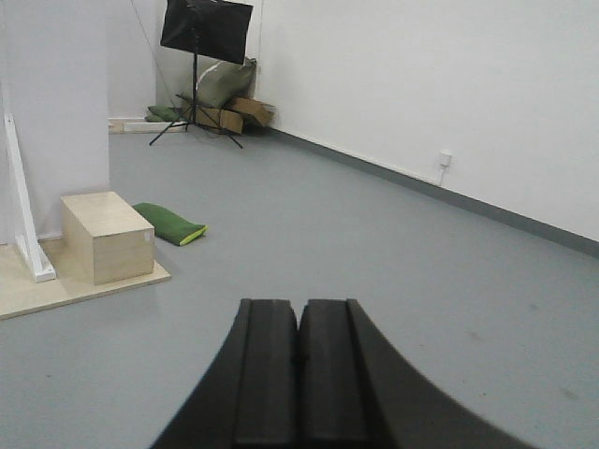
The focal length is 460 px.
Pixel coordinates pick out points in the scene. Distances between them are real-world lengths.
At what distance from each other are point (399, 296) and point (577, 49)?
1828 millimetres

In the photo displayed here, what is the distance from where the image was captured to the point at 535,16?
2.774m

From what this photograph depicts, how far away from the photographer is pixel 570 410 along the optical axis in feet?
4.757

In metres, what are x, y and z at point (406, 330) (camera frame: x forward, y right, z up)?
(1.771, 0.423, -0.465)

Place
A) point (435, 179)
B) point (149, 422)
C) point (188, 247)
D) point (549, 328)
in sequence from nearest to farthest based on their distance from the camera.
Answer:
point (149, 422) < point (549, 328) < point (188, 247) < point (435, 179)

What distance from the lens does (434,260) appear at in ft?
7.908

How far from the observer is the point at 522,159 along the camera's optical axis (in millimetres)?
2952

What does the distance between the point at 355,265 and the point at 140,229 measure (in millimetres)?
1007

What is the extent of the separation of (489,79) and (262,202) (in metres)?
1.681

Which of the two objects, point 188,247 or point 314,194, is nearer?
point 188,247

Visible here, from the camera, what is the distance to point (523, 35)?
283.9cm

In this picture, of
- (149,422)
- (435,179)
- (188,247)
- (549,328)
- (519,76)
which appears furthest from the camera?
(435,179)

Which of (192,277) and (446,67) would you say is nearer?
(192,277)

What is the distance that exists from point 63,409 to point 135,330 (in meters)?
0.376

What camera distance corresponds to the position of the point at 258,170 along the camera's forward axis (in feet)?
12.024

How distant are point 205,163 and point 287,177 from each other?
68.5 centimetres

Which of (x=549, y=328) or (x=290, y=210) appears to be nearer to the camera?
(x=549, y=328)

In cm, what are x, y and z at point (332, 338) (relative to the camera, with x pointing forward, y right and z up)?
(10.9, 0.9, -3.0)

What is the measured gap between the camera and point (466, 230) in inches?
113.34

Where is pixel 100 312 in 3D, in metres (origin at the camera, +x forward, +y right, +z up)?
(1.666, -0.694, -0.371)

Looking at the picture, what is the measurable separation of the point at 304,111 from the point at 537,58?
2152 millimetres

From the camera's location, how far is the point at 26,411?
1.224m

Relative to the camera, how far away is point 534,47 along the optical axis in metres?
2.803
